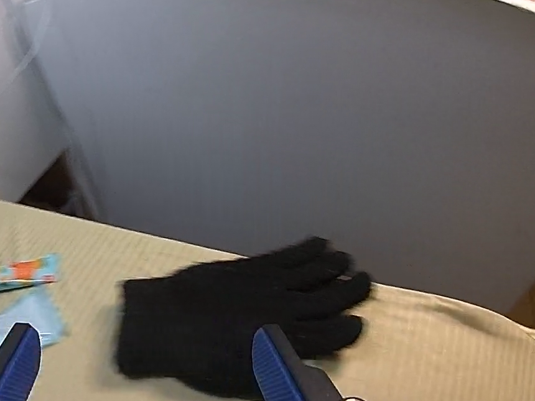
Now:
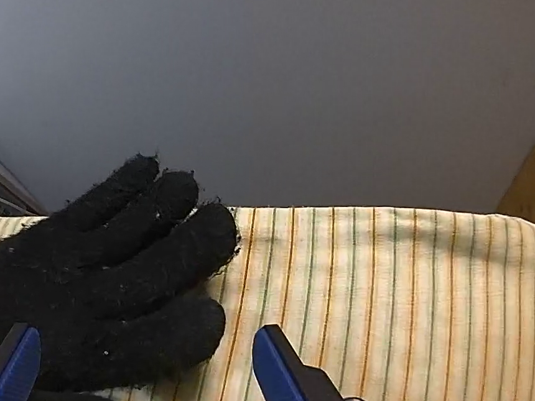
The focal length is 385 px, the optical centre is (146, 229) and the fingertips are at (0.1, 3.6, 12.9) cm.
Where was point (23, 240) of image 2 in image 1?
[237, 265]
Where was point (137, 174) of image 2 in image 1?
[316, 246]
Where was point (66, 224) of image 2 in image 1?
[271, 262]
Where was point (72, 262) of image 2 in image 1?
[278, 284]
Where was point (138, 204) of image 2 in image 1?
[317, 262]
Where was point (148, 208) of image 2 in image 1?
[324, 266]
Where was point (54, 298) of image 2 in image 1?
[256, 303]
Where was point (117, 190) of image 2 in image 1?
[305, 251]
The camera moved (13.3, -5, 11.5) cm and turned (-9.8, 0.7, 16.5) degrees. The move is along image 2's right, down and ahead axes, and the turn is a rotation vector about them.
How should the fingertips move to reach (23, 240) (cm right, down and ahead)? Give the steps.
Same point in image 1: (237, 265)
Lens distortion: small
Corrected for the turn = (237, 265) rotated by (9.8, -0.7, -16.5) degrees = (230, 173)
Disparity in x = 230 − 23 = 207 px
Pixels from centre = 230 − 146 = 84 px
Depth = (focal length × move right − pixels from centre × move ahead) / disparity = (385 × 13.3 − 84 × 11.5) / 207 = (5120.5 − 966) / 207 = 4154.5 / 207 = 20.1 cm
Right of the camera ≈ -6.6 cm
Down from the camera ≈ 0.6 cm
Offset = (right, down, depth) − fingertips = (-6.6, 0.6, 20.1) − (0.1, 3.6, 12.9) = (-6.7, -3.0, 7.2) cm
Is that point where the fingertips would close? no
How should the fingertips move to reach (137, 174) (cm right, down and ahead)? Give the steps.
Same point in image 1: (316, 246)
Lens distortion: too large to triangulate
Depth ≈ 18.0 cm
Right of the camera = (x − centre x) × depth / focal length = (137 − 146) × 18.0 / 385 = -0.4 cm
Down from the camera = (y − centre y) × depth / focal length = (174 − 229) × 18.0 / 385 = -2.6 cm
Offset = (right, down, depth) − fingertips = (-0.4, -2.6, 18.0) − (0.1, 3.6, 12.9) = (-0.5, -6.2, 5.1) cm
Is that point where the fingertips would close? no
